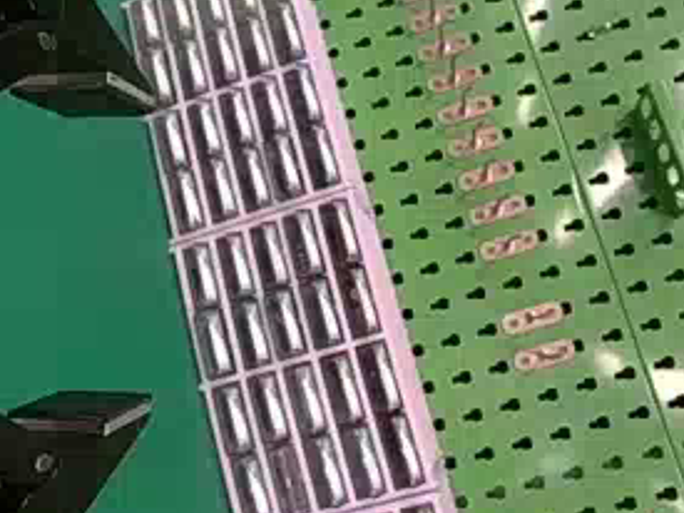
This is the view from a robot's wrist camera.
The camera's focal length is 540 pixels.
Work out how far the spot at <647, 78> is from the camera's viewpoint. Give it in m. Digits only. 0.688
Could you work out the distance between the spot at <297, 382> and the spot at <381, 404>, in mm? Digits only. 95
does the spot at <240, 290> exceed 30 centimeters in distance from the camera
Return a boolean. true
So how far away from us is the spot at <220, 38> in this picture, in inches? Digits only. 26.2
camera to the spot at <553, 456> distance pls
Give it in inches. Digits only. 25.9
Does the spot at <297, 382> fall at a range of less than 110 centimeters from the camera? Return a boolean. true
